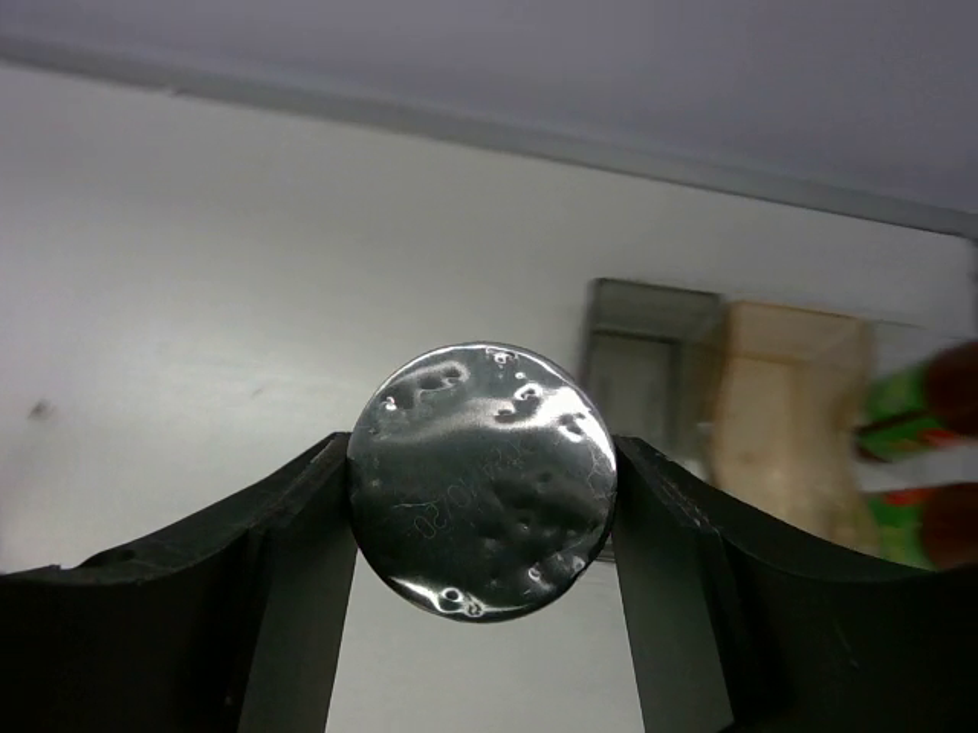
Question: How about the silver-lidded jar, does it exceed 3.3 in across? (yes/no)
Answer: No

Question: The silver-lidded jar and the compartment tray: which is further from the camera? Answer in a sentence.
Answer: Measured from the camera, the farther of the silver-lidded jar and the compartment tray is the compartment tray.

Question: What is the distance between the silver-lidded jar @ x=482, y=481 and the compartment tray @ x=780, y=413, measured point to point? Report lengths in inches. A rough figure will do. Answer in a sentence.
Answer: The straight-line distance between the silver-lidded jar and the compartment tray is 13 in.

